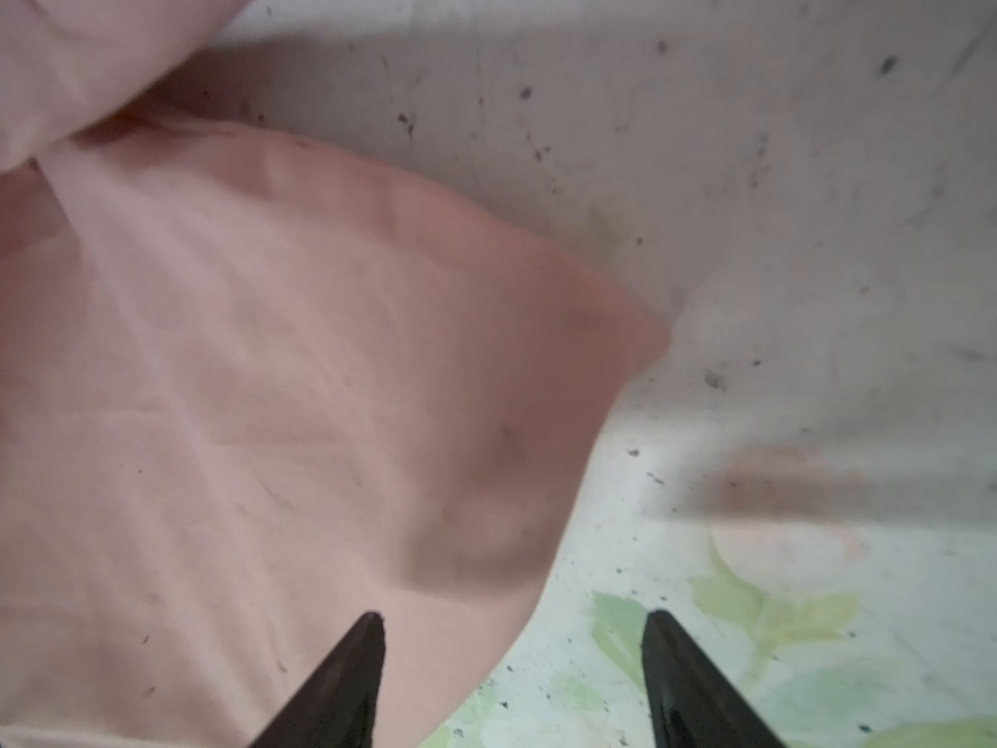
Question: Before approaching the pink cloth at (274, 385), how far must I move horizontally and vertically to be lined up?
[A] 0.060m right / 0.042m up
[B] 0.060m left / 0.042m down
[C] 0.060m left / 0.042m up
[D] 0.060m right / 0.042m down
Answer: C

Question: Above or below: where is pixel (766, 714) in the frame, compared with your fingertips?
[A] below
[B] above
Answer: A

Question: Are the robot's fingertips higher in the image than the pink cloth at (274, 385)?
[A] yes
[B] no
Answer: B

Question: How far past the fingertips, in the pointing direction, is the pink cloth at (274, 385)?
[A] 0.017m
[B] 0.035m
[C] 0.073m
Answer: B

